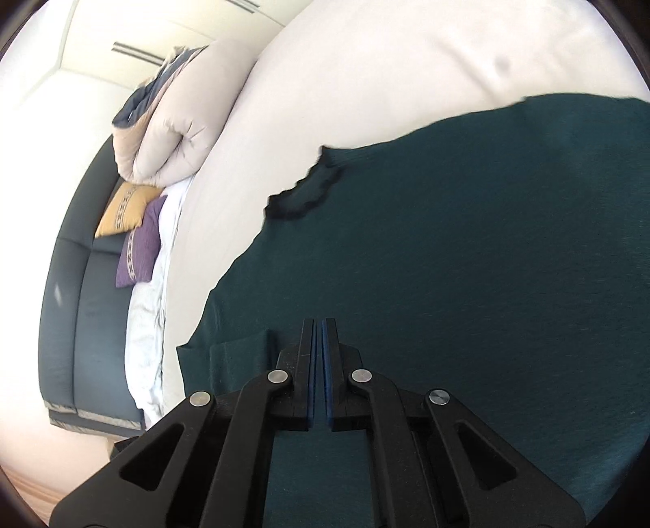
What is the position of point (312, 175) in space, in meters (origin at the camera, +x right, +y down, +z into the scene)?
(-0.008, -0.091, 0.250)

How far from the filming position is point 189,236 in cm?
68.7

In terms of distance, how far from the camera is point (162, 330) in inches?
31.08

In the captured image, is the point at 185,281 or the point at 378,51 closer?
the point at 378,51

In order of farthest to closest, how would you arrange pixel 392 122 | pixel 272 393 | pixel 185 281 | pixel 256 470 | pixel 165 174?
pixel 165 174
pixel 185 281
pixel 392 122
pixel 272 393
pixel 256 470

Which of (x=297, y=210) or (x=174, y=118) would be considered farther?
(x=174, y=118)

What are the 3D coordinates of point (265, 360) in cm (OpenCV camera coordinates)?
(-5.3, 9.4, 22.4)

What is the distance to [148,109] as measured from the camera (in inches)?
27.58

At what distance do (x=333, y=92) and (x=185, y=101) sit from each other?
757 mm

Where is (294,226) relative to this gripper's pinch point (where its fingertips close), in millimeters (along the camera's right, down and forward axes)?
(-27, -73, 120)

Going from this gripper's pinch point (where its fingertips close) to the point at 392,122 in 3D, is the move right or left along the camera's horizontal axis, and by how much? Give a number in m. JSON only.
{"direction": "right", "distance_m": 0.075}

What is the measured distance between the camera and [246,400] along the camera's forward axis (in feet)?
0.210

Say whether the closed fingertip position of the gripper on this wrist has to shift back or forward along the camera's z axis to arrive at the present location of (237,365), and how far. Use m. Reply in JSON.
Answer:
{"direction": "forward", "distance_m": 0.131}

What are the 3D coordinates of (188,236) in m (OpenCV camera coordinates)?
(-0.404, -0.080, 0.695)

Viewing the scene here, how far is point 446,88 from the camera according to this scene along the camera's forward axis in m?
0.182

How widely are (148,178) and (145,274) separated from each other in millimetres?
487

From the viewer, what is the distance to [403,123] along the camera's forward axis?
218 mm

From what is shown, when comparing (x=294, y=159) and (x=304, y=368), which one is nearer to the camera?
(x=304, y=368)

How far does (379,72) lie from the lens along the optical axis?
251 millimetres

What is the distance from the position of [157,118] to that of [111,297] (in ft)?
3.458

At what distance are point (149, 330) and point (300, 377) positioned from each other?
1039 millimetres

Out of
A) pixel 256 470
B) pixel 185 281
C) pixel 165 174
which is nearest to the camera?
pixel 256 470

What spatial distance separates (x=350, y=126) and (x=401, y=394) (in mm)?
291

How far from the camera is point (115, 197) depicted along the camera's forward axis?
108.4 cm

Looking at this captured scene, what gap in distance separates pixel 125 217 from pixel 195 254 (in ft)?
2.711

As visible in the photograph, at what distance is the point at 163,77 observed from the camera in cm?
73.0

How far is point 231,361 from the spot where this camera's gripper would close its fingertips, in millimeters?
195
